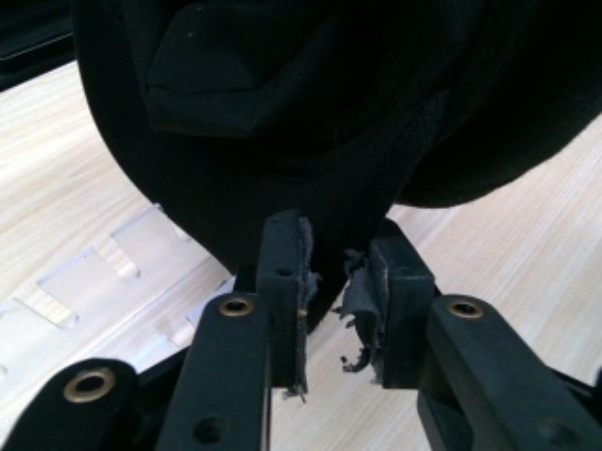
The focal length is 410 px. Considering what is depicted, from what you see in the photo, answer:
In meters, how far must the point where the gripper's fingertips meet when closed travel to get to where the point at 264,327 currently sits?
0.048

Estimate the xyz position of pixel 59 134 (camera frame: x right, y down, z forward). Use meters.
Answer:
(-0.213, -0.081, 0.352)

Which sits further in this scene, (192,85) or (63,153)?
(63,153)

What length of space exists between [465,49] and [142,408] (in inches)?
3.46

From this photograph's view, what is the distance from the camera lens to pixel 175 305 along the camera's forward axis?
24.8 centimetres

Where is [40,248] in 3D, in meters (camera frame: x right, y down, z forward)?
(-0.182, 0.016, 0.278)

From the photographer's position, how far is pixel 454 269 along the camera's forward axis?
0.871 feet

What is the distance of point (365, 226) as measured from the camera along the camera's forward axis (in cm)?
9.4

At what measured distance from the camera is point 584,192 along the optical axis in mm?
306

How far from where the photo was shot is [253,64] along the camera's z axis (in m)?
0.123

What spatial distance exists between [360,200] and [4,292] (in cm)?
26.9

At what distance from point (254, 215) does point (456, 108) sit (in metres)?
0.097

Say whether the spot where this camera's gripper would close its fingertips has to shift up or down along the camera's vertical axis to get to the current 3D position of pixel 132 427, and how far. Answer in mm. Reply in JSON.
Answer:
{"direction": "down", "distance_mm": 22}

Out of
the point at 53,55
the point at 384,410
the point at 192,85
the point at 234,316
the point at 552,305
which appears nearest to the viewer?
the point at 234,316

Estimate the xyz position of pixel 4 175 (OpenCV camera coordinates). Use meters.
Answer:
(-0.240, -0.040, 0.322)

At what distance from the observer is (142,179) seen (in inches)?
7.95

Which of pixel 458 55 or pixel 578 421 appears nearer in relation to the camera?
pixel 578 421

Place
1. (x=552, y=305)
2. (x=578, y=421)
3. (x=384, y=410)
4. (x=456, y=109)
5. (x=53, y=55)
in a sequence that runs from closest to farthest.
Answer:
(x=578, y=421) < (x=456, y=109) < (x=384, y=410) < (x=552, y=305) < (x=53, y=55)

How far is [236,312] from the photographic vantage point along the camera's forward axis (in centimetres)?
7.1

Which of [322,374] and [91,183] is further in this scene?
[91,183]

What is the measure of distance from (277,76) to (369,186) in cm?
5.3

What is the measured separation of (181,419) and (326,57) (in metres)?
0.097

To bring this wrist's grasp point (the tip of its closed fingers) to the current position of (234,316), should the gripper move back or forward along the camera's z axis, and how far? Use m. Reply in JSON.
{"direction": "back", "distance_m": 0.043}

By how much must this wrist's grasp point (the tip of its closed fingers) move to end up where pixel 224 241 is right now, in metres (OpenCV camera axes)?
(-0.043, 0.001, 0.071)

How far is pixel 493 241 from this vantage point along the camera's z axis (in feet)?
0.915

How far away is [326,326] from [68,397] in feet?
0.649

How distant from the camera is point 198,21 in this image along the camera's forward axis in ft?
0.413
